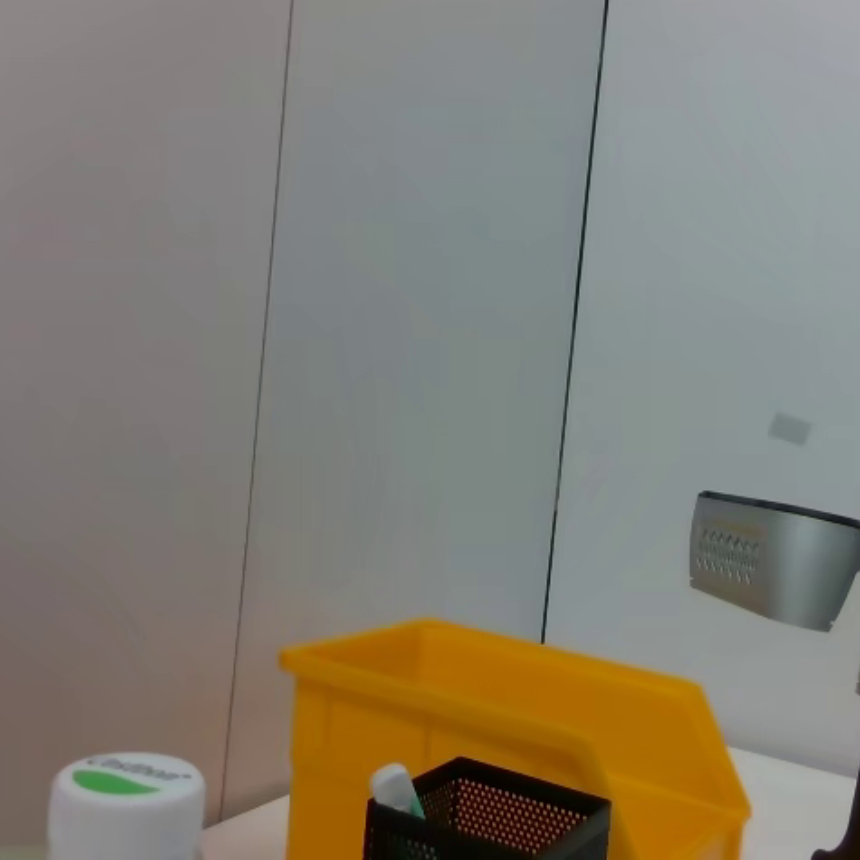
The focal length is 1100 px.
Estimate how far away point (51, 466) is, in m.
0.535
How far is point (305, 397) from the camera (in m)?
0.687
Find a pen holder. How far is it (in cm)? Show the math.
Position in the image: (495, 815)
Opposite edges: (366, 808), (609, 808)
Apparent span = 609 - 366 = 243 px
Actual span ≈ 9.7 cm
Distance from the camera = focal length · actual span / apparent span = 1100 · 9.7 / 243 = 43.9 cm
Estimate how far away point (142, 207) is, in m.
0.565
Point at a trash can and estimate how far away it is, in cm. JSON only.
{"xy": [486, 716], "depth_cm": 51.5}
